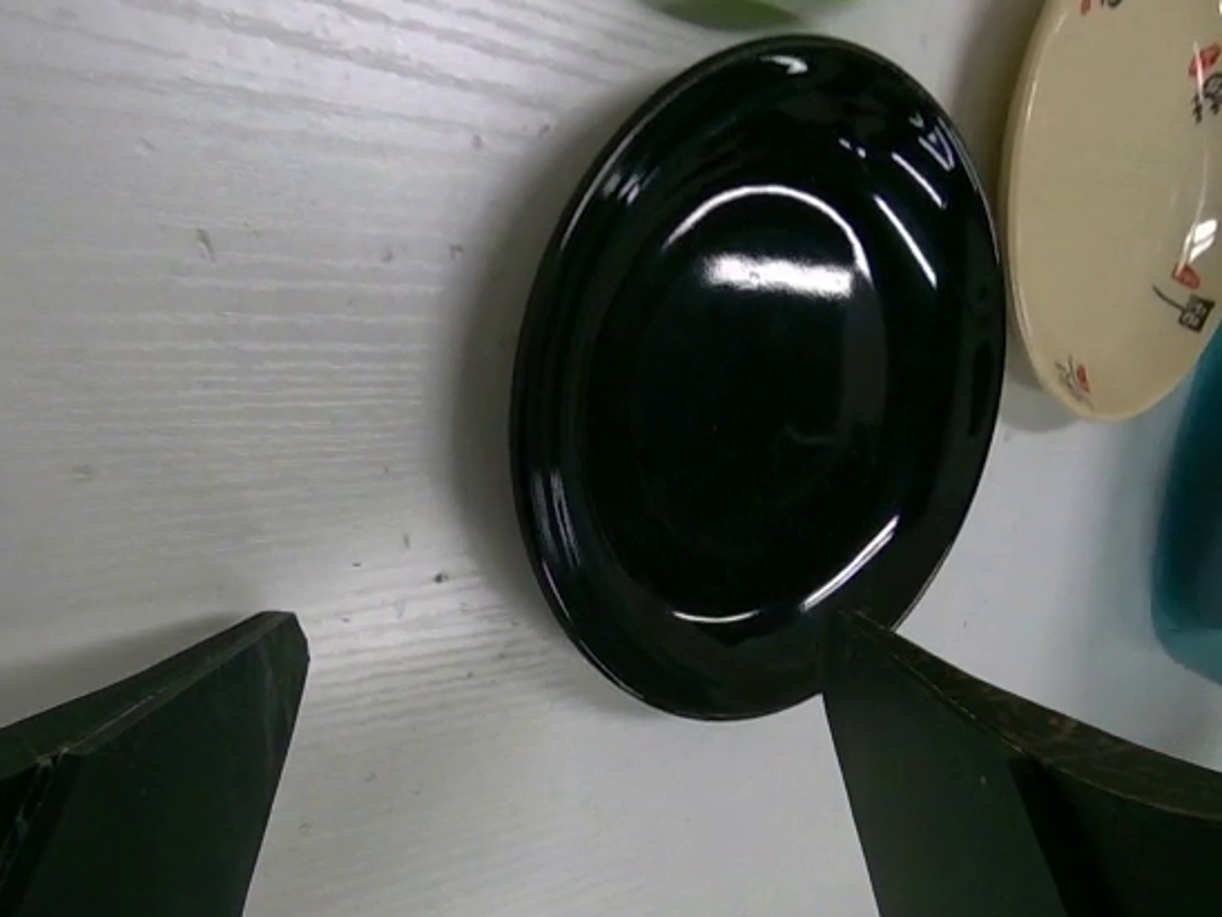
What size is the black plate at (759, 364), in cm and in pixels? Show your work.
True size ≈ 14.6 cm
Edges: (691, 716), (826, 37)
Size in pixels = sqrt((826 - 691)^2 + (716 - 37)^2) = 692 px
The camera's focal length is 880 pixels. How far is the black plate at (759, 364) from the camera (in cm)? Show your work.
Distance from the camera = focal length * true size / size in pixels = 880 * 14.6 / 692 = 18.6 cm
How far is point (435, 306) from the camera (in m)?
0.16
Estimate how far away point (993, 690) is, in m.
0.10
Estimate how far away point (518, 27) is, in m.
0.16
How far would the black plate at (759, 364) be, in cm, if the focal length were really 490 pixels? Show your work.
Distance from the camera = focal length * true size / size in pixels = 490 * 14.6 / 692 = 10.3 cm
